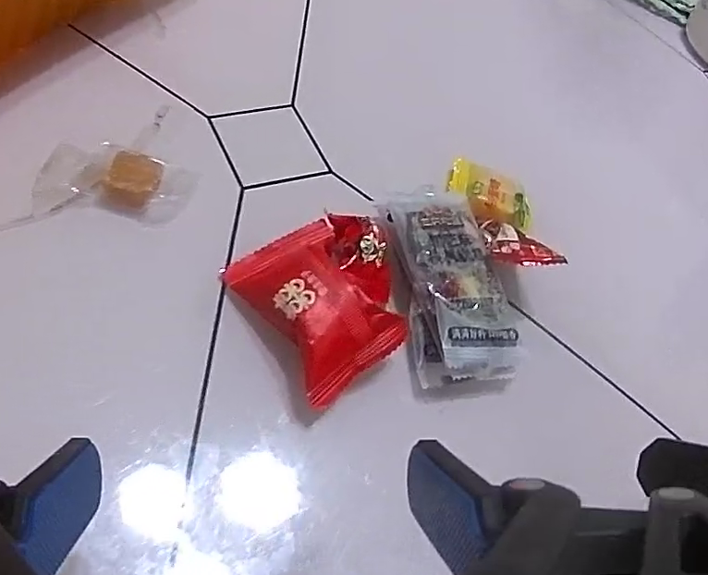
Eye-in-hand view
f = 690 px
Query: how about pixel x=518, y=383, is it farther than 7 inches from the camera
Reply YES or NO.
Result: YES.
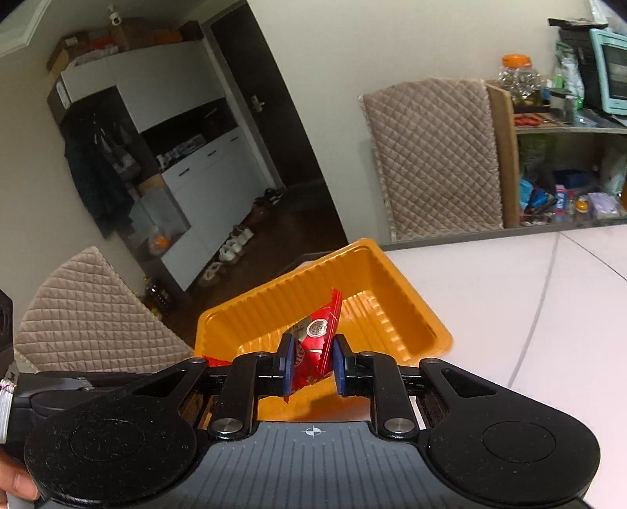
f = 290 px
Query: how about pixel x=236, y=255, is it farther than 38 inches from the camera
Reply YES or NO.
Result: YES.
